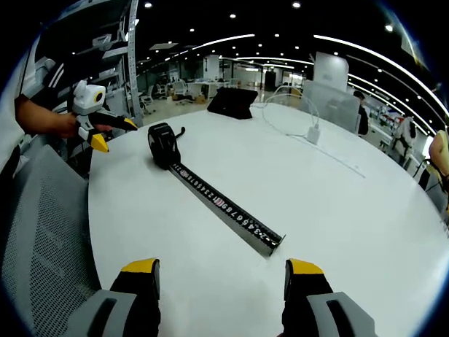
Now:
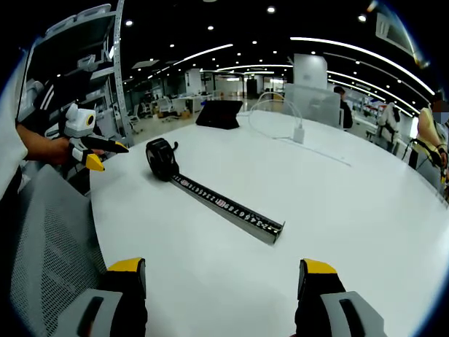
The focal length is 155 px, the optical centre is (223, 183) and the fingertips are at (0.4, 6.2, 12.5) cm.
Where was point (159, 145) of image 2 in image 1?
[161, 130]
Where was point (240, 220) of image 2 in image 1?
[237, 225]
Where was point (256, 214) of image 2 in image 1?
[256, 221]
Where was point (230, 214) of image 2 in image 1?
[227, 216]
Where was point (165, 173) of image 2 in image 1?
[164, 161]
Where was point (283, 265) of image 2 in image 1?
[276, 282]
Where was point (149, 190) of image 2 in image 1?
[147, 176]
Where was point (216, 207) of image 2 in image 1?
[213, 206]
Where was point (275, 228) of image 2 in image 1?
[273, 240]
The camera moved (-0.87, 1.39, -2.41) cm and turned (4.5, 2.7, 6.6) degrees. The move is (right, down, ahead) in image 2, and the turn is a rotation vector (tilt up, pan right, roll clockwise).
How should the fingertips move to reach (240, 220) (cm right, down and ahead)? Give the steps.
Same point in image 1: (237, 225)
Lens distortion: small
Without the rotation = (237, 225) rotated by (-4.5, -2.7, -6.6) degrees = (235, 237)
Disparity in y = 237 − 220 = 17 px
Pixels from centre = 237 − 183 = 54 px
Depth = (focal length × move down − pixels from centre × move ahead) ÷ disparity = (155 × 1.39 − 54 × (-2.41)) ÷ 17 = (215.45 − (-130.14)) ÷ 17 = 345.59 ÷ 17 = 20.3 cm
Right of the camera ≈ 2.3 cm
Down from the camera ≈ 5.0 cm
Offset = (right, down, depth) − fingertips = (2.3, 5.0, 20.3) − (0.4, 6.2, 12.5) = (1.9, -1.2, 7.8) cm
Would closing now pinch that exact spot? no
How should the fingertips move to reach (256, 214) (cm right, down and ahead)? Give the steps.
Same point in image 1: (256, 221)
Lens distortion: small
Without the rotation = (256, 221) rotated by (-4.5, -2.7, -6.6) degrees = (254, 230)
Disparity in y = 230 − 214 = 16 px
Pixels from centre = 230 − 183 = 47 px
Depth = (focal length × move down − pixels from centre × move ahead) ÷ disparity = (155 × 1.39 − 47 × (-2.41)) ÷ 16 = (215.45 − (-113.27)) ÷ 16 = 328.72 ÷ 16 = 20.5 cm
Right of the camera ≈ 4.6 cm
Down from the camera ≈ 4.3 cm
Offset = (right, down, depth) − fingertips = (4.6, 4.3, 20.5) − (0.4, 6.2, 12.5) = (4.2, -1.9, 8.0) cm
Would closing now pinch that exact spot? no
